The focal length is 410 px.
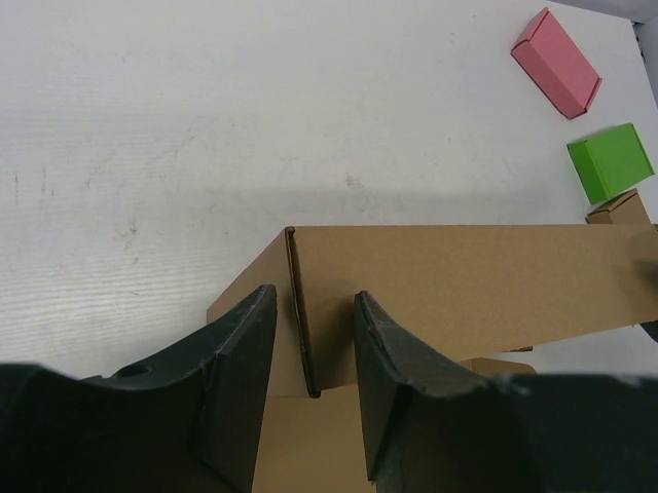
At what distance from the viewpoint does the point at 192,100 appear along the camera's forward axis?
33.1cm

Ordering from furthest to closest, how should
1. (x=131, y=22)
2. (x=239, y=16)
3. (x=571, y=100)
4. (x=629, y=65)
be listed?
1. (x=629, y=65)
2. (x=571, y=100)
3. (x=239, y=16)
4. (x=131, y=22)

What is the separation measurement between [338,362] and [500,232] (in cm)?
10.9

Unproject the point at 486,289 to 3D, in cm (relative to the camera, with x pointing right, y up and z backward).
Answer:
(7.5, -1.8, -18.8)

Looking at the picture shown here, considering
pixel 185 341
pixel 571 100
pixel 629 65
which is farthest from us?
pixel 629 65

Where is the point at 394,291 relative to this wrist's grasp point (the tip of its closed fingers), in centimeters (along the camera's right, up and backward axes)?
(3.3, 0.0, -2.0)

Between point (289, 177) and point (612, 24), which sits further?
point (612, 24)

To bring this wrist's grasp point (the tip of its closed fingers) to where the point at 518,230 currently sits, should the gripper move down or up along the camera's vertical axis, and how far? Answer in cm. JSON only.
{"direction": "up", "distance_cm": 2.8}

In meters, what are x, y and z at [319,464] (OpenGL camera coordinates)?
(-0.006, -0.173, -0.325)

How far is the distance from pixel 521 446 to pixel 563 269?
21.5 centimetres

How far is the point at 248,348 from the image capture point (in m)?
0.104

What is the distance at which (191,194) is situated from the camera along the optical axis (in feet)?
1.037

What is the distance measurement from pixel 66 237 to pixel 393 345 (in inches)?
10.57

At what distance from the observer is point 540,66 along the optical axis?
516 mm

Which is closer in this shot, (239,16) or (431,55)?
(239,16)

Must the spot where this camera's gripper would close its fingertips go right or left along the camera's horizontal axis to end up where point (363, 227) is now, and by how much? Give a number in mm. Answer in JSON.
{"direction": "right", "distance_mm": 20}

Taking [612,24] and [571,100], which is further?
[612,24]

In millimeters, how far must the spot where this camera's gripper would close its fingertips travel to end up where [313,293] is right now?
7

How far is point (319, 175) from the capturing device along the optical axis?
0.368m

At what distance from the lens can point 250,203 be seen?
0.336m

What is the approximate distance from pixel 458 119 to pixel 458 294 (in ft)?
1.113

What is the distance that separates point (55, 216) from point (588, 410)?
0.321 meters

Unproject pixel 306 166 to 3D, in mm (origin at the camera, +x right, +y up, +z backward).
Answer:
(-18, 76, -365)

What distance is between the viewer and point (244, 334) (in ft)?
0.326

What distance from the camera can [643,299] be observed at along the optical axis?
0.795 feet

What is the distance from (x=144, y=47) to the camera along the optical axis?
0.322 m

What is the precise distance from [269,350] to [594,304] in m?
0.184
